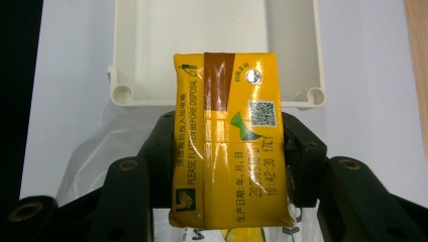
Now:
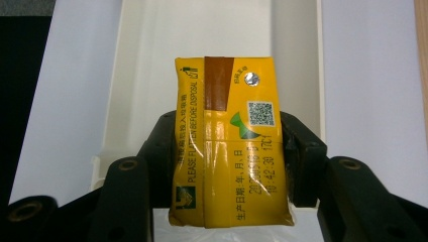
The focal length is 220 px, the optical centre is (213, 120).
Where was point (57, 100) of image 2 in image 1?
[62, 43]
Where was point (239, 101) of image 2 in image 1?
moved
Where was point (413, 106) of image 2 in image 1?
[399, 35]
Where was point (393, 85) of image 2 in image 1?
[379, 17]
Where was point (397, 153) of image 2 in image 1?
[386, 78]
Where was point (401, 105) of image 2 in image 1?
[388, 35]
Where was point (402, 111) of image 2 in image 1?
[389, 40]
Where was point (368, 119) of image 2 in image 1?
[359, 49]
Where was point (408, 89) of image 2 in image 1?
[394, 20]
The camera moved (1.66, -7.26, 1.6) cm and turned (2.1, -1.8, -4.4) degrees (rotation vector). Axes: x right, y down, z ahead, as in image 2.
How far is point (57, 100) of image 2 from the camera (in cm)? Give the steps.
Same point in image 1: (62, 43)
Lens distortion: small
Without the rotation = (62, 43) rotated by (-2.1, 1.8, 4.4) degrees = (80, 43)
Disparity in y = 43 - 100 = -57 px
Pixels from centre = 43 - 120 = -77 px
Depth = (focal length * move down - pixels from centre * move ahead) / disparity = (220 * (-7.26) - (-77) * 1.6) / (-57) = (-1597.2 - (-123.2)) / (-57) = -1474 / (-57) = 25.9 cm
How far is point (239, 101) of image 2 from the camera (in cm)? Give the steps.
Same point in image 1: it moved, so can't triangulate
Depth: about 8.5 cm
